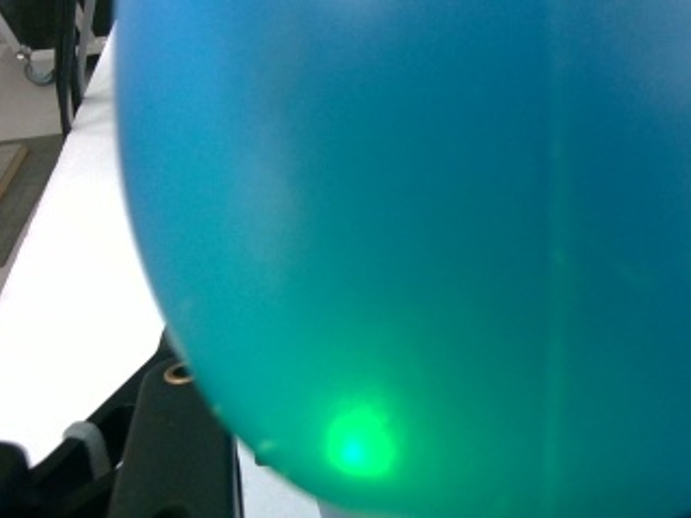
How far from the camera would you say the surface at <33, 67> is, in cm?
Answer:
199.8
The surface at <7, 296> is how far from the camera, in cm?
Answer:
23.5
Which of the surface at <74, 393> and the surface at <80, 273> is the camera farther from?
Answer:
surface at <80, 273>
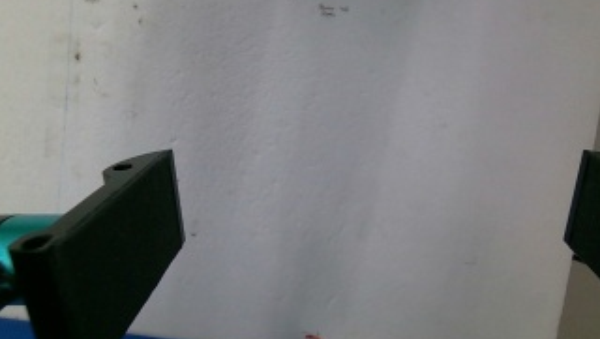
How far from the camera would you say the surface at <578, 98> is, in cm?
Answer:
21.6
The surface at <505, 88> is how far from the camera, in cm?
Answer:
21.8
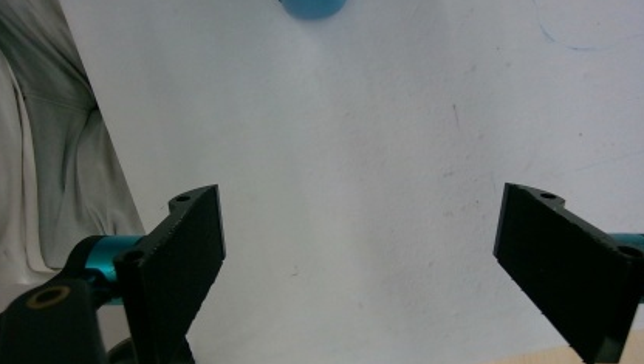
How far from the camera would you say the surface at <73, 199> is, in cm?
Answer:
36.6
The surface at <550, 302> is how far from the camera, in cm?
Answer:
7.9
